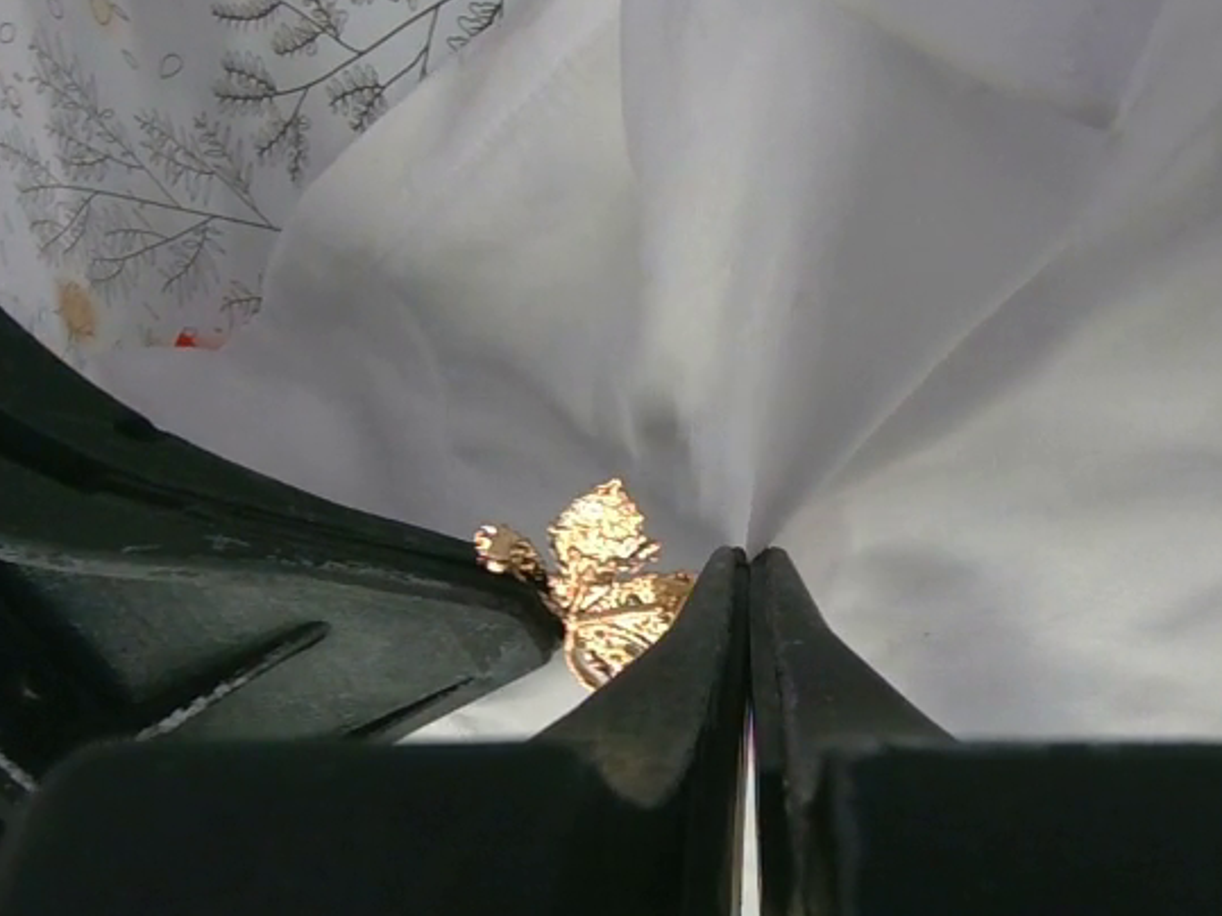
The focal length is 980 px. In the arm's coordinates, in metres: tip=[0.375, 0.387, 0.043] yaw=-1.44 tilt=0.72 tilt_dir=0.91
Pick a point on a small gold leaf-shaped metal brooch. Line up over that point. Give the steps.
Small gold leaf-shaped metal brooch: pixel (611, 601)
Spot straight below the gripper: (819, 511)
Gap right in the image ≈ -0.026 m
Gap up in the image ≈ -0.014 m
Image right, in the arm's axes = (cos(yaw), sin(yaw)) = (cos(-1.44), sin(-1.44)) = (0.130, -0.991)
Image up, in the arm's axes = (-sin(yaw), cos(yaw)) = (0.991, 0.130)
Move = gap right × image right + gap up × image up = -0.026 × (0.130, -0.991) + (-0.014) × (0.991, 0.130) = (-0.017, 0.024) m
Target = tip + move = (0.375, 0.387) + (-0.017, 0.024) = (0.358, 0.411) m
Length of the move = √((-0.017)² + 0.024²) = 0.029 m
Already lined up (within 0.02 m)? 0.029 ≥ 0.02, so no
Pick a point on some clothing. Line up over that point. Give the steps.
Clothing: pixel (1112, 291)
Spot straight below the gripper: (819, 511)
Gap right in the image ≈ 0.042 m
Gap up in the image ≈ 0.042 m
Image right, in the arm's axes = (cos(yaw), sin(yaw)) = (cos(-1.44), sin(-1.44)) = (0.130, -0.991)
Image up, in the arm's axes = (-sin(yaw), cos(yaw)) = (0.991, 0.130)
Move = gap right × image right + gap up × image up = 0.042 × (0.130, -0.991) + 0.042 × (0.991, 0.130) = (0.047, -0.036) m
Target = tip + move = (0.375, 0.387) + (0.047, -0.036) = (0.422, 0.351) m
Length of the move = √(0.047² + (-0.036)²) = 0.059 m
Already lined up (within 0.02 m)? 0.059 ≥ 0.02, so no
